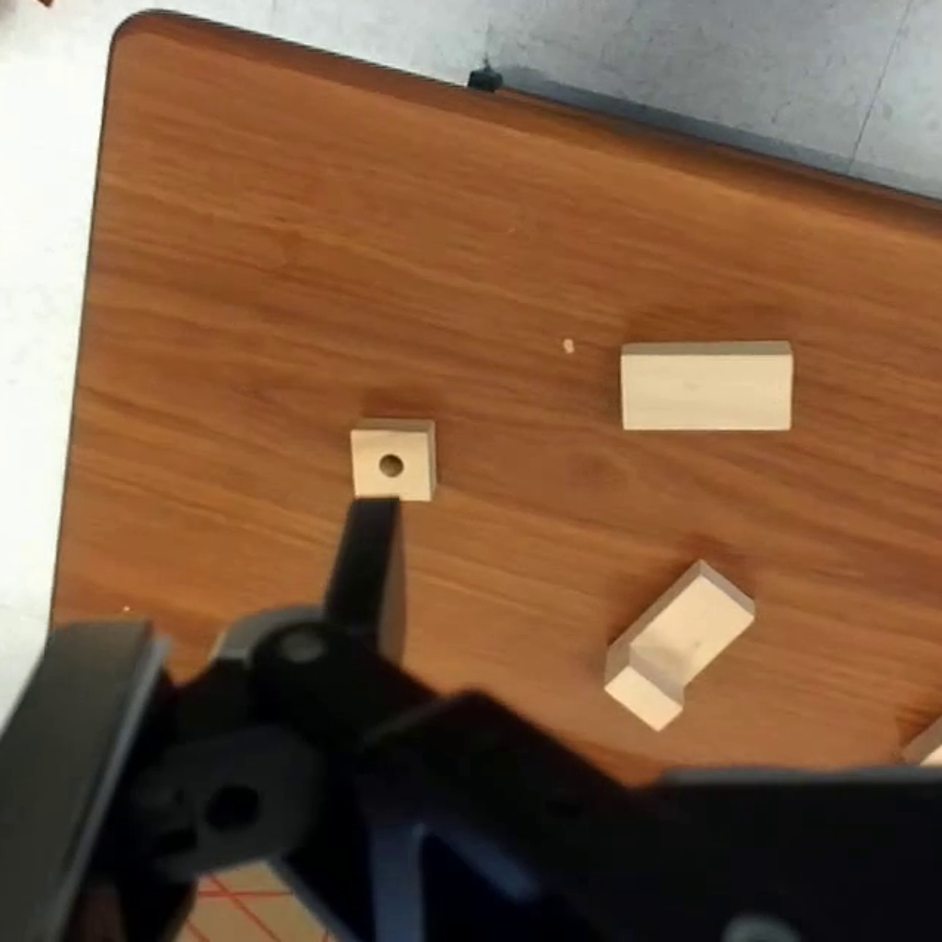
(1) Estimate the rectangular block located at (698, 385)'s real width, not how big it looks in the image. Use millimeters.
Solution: 31 mm
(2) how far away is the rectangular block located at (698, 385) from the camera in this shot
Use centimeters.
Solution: 37.7 cm
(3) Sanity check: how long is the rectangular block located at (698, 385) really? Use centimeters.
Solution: 5.8 cm
